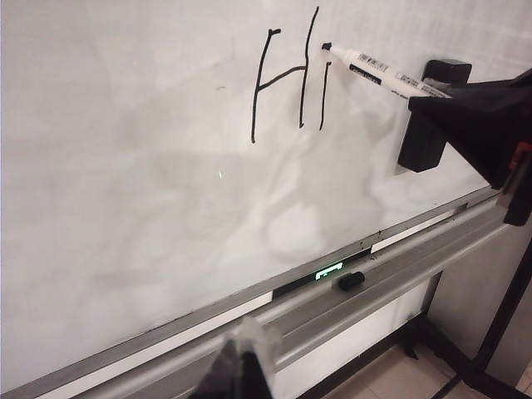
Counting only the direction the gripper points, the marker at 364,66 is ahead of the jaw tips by 237 millimetres.
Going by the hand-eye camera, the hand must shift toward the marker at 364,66 up.
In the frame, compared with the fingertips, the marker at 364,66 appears higher.
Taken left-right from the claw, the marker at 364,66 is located 76 millimetres right.
